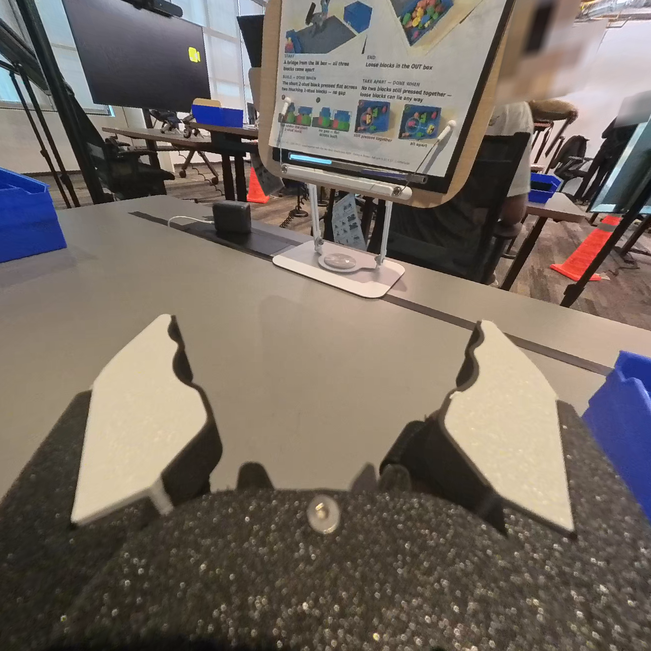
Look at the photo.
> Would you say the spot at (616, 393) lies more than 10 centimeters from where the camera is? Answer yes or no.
Yes.
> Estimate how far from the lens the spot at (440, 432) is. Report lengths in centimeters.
Approximately 6.9 centimeters.
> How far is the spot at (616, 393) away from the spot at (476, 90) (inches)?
Approximately 13.2 inches.
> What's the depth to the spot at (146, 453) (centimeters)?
Approximately 6.2 centimeters.
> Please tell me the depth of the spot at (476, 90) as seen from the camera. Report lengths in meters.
Approximately 0.307 meters.
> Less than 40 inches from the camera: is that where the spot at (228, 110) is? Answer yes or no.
No.
